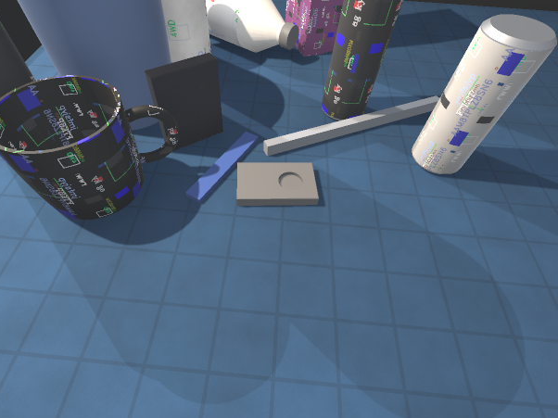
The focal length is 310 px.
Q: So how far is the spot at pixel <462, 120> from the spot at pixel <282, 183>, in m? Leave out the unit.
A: 0.169
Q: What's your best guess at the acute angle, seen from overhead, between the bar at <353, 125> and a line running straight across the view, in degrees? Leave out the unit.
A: 25
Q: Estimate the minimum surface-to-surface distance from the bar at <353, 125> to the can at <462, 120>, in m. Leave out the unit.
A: 0.045
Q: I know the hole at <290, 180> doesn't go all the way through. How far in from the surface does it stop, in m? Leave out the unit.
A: 0.004
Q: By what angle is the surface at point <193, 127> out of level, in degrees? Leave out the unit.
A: 90
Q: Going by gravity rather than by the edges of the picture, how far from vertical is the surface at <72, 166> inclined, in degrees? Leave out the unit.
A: 1
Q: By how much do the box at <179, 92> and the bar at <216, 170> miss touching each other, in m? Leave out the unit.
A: 0.024
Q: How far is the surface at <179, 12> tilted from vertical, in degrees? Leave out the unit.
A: 0
